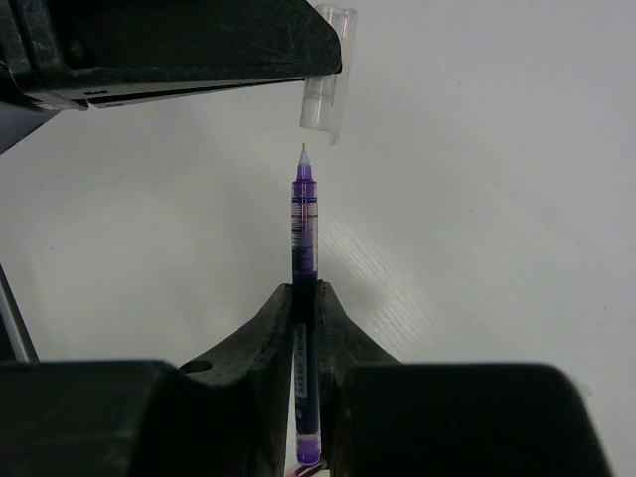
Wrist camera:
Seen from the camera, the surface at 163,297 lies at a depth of 13.4 inches.
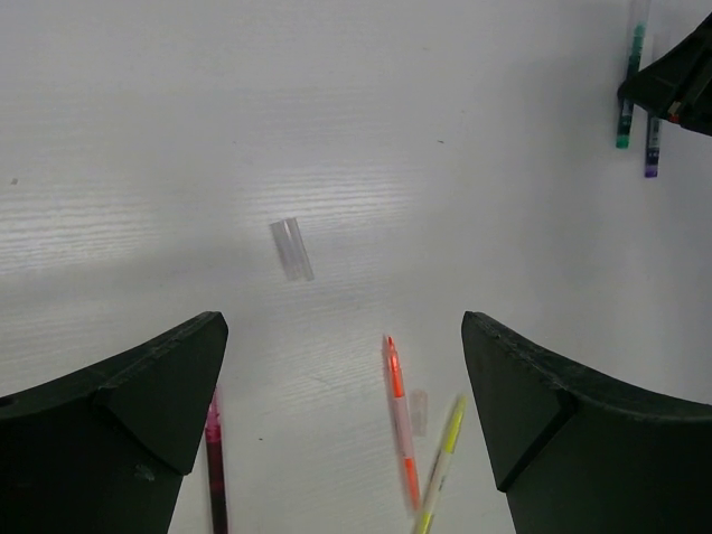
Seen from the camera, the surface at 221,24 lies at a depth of 10.5 inches.
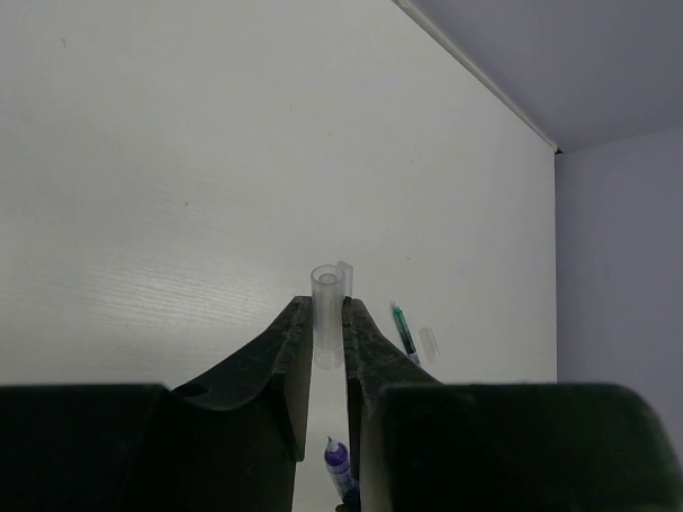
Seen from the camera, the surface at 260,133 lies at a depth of 15.2 inches.
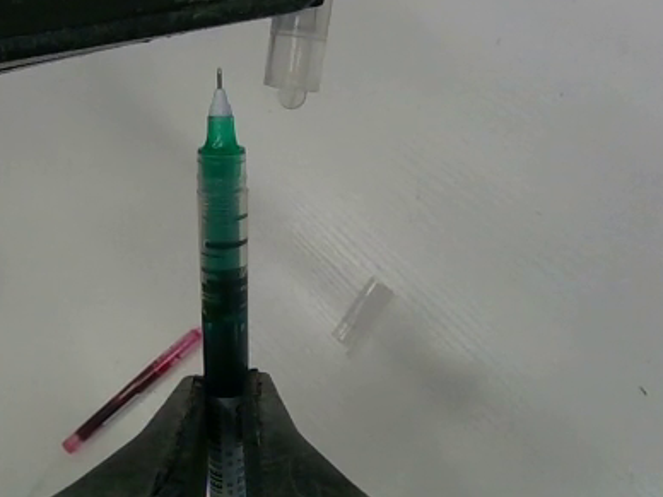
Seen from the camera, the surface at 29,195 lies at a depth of 18.5 inches.
